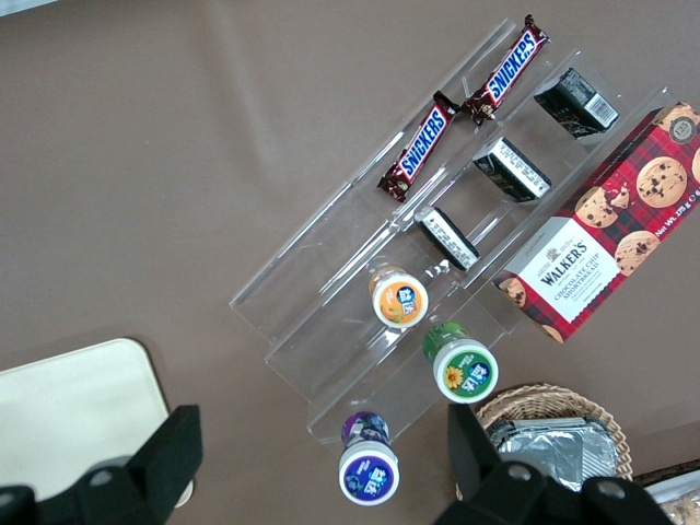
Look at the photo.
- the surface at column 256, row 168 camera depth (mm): 558
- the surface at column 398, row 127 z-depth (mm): 560
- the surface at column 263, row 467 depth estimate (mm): 599
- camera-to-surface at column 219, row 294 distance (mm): 572
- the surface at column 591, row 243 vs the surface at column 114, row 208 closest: surface at column 591, row 243
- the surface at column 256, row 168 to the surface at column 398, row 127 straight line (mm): 191
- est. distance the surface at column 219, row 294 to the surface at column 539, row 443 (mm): 439
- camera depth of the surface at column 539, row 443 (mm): 522
